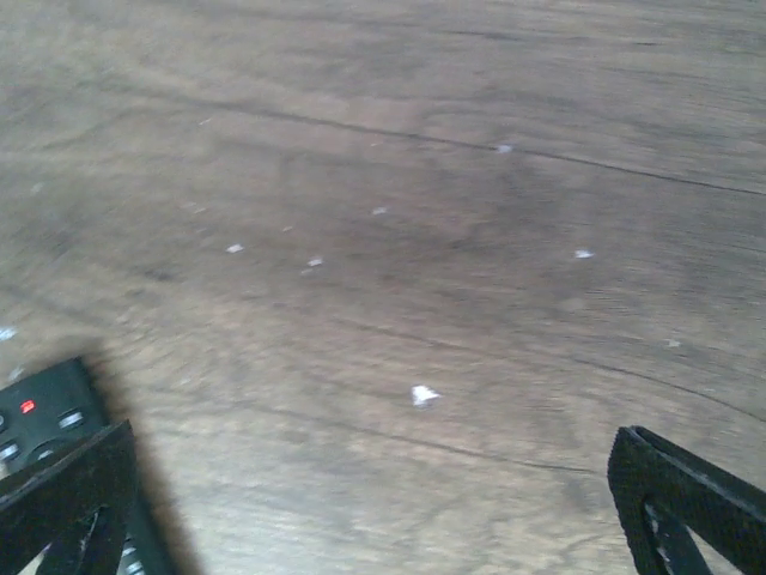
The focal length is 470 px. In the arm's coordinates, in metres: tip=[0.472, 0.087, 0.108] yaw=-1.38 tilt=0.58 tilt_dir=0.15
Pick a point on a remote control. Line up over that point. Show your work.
Remote control: pixel (54, 407)
Spot straight below the gripper: (381, 406)
Offset right in the picture: about -0.121 m
Offset up in the picture: about 0.000 m
Picture right, in the arm's axes = (cos(yaw), sin(yaw)) = (cos(-1.38), sin(-1.38)) = (0.190, -0.982)
Picture up, in the arm's axes = (-sin(yaw), cos(yaw)) = (0.982, 0.190)
Move = offset right * picture right + offset up * picture up = -0.121 * (0.190, -0.982) + 0.000 * (0.982, 0.190) = (-0.023, 0.119) m
Goal = tip + move = (0.472, 0.087) + (-0.023, 0.119) = (0.449, 0.206) m
Distance to move = sqrt((-0.023)^2 + 0.119^2) = 0.121 m
Lined up before the move (within 0.02 m)? 0.121 >= 0.02, so no
